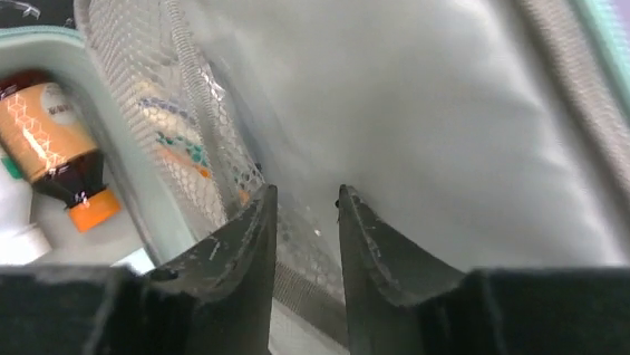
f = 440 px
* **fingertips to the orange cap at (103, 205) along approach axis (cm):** 6.3
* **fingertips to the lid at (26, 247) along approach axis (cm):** 3.0
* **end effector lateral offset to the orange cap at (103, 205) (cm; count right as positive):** -13.0
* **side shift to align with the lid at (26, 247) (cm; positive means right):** -16.0
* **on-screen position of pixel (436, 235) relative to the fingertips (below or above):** below
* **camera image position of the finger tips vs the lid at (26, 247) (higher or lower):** higher
